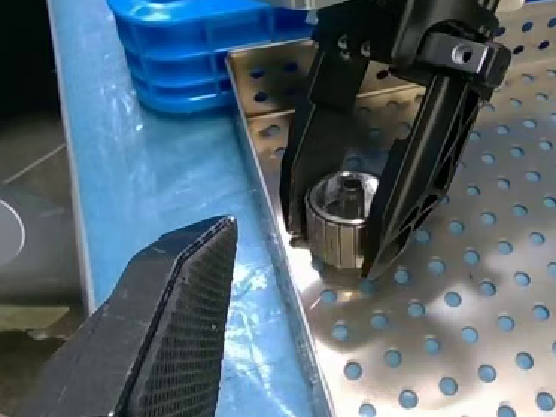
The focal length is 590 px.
> So which is further, the point at (278, 286) or the point at (476, 45)?
A. the point at (476, 45)
B. the point at (278, 286)
B
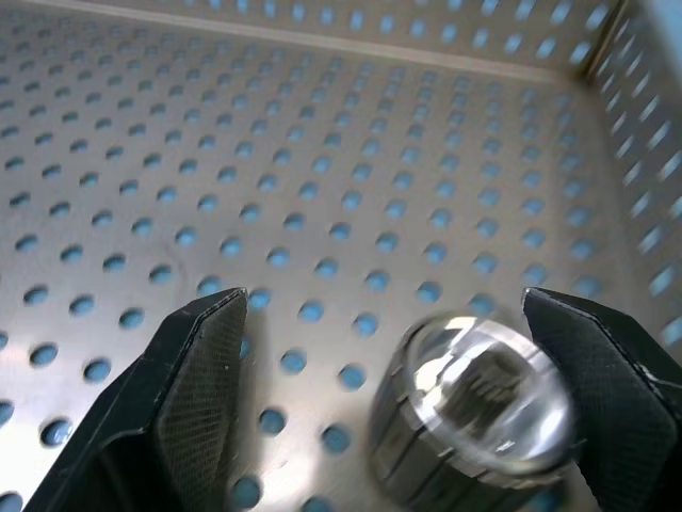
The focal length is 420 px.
> So which is further, the point at (291, 283) or the point at (108, 397)?
A. the point at (291, 283)
B. the point at (108, 397)
A
